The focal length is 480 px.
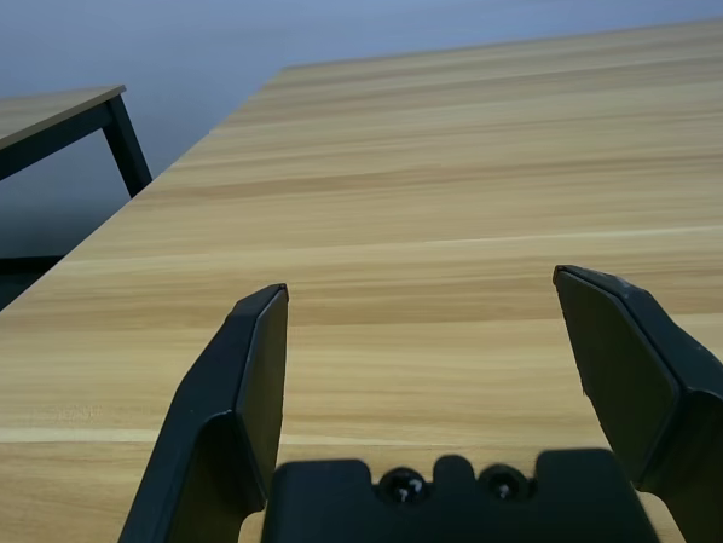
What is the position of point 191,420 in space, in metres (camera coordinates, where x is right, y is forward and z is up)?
(-0.026, 0.074, -0.023)

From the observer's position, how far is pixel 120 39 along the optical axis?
3.073 feet

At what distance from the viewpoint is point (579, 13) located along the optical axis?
742 millimetres

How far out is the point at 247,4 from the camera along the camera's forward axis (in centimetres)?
84.8

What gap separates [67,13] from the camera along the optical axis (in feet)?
3.052

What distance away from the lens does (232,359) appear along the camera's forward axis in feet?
0.281

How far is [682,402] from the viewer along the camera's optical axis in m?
0.073

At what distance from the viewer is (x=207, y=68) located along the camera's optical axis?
0.928 m

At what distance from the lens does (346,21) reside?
0.822m

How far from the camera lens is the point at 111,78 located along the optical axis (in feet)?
3.230

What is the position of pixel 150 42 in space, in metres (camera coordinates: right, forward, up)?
(-0.411, 0.926, 0.446)

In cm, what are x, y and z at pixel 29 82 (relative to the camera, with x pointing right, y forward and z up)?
(-71.4, 102.4, 40.6)
